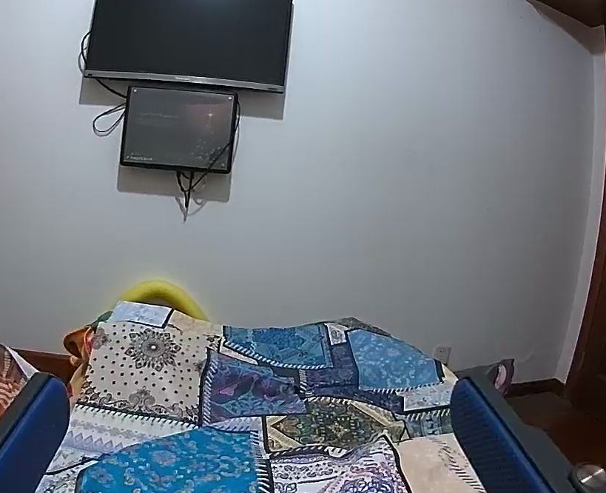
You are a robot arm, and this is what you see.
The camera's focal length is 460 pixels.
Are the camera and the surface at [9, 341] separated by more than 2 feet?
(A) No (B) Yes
(B) Yes
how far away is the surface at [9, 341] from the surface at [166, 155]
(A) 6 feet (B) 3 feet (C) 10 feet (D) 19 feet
(B) 3 feet
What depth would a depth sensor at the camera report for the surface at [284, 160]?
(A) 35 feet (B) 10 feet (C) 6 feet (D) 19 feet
(C) 6 feet
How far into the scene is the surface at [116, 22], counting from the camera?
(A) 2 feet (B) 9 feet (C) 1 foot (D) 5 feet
(D) 5 feet
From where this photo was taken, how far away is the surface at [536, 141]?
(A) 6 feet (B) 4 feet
(A) 6 feet
